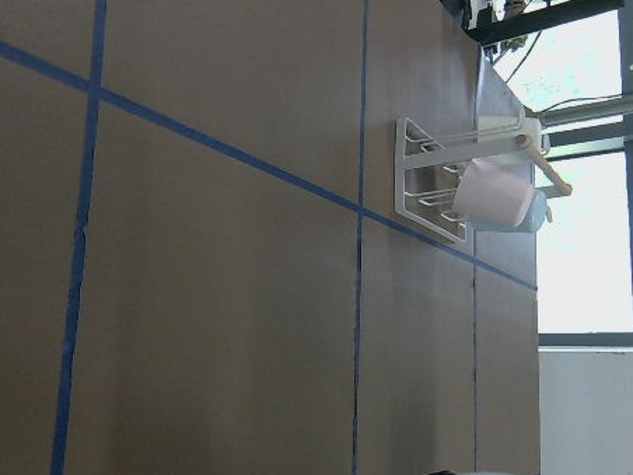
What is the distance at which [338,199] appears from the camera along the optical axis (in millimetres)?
753

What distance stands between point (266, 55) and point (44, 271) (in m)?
0.336

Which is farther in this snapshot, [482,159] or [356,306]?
[482,159]

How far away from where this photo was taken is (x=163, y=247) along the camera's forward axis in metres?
0.516

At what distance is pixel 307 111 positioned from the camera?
0.713 metres

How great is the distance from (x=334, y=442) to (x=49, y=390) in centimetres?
36.6

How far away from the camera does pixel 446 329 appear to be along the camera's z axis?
992 mm

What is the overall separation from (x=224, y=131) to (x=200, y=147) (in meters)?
0.039

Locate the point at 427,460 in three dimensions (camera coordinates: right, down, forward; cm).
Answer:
(15.6, 31.2, 90.3)

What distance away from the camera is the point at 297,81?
0.702 metres

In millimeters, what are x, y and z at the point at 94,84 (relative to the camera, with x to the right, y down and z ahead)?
(-160, -110, 473)

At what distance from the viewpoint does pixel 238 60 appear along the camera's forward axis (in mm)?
618

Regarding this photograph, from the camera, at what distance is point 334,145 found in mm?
756

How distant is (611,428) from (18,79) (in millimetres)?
2461

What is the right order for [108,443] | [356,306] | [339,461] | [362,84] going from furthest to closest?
[362,84], [356,306], [339,461], [108,443]

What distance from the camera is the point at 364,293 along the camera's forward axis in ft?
2.588

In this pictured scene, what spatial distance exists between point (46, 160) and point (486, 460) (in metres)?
0.918

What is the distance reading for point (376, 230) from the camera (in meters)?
0.826

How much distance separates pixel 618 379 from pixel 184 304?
2.277m

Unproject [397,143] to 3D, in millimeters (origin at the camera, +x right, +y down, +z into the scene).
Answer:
(109, -127, 894)

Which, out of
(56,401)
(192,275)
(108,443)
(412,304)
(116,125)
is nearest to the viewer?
(56,401)

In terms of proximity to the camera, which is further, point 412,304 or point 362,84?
point 412,304

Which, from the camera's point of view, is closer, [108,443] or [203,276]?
[108,443]
